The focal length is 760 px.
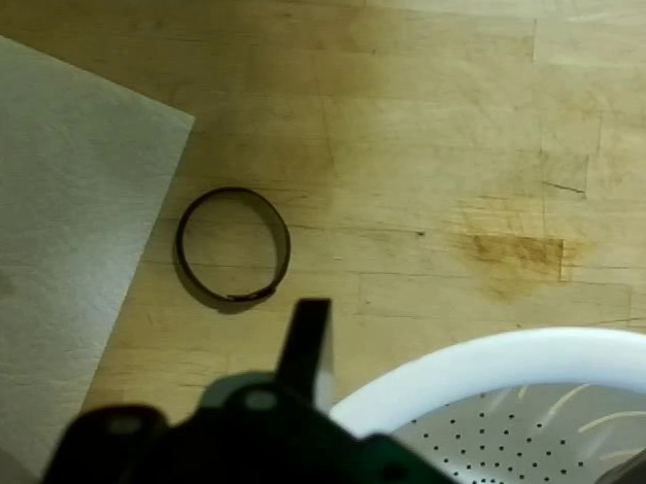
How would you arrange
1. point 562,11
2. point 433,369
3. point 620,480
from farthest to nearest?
point 562,11
point 620,480
point 433,369

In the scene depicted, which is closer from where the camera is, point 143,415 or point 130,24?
point 143,415

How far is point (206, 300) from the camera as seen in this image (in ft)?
1.360

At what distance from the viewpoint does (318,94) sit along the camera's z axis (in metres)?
0.403

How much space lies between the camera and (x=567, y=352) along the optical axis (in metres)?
0.257

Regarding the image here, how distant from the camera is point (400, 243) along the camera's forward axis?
1.335ft

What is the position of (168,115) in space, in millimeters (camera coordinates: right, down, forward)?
(-80, -66, 406)

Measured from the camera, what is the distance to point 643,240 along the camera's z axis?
402mm

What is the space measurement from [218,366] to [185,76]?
156 mm

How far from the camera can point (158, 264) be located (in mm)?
413

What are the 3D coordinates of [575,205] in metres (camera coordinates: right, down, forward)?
(0.137, -0.020, 0.402)

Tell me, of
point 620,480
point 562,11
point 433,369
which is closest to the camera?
point 433,369

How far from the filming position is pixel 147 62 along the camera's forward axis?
0.405 meters

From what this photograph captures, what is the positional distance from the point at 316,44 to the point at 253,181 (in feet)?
0.261

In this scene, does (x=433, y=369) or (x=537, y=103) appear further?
(x=537, y=103)

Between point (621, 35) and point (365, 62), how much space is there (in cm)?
13.8

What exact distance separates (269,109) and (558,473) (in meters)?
0.253

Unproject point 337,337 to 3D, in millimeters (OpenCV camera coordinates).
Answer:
(8, 52, 411)

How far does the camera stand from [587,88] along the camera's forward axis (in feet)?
1.301

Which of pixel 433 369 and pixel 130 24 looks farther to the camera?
pixel 130 24

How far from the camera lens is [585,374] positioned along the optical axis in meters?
0.258

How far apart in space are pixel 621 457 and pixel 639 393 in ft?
0.514

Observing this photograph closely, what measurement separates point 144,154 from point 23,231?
0.248ft
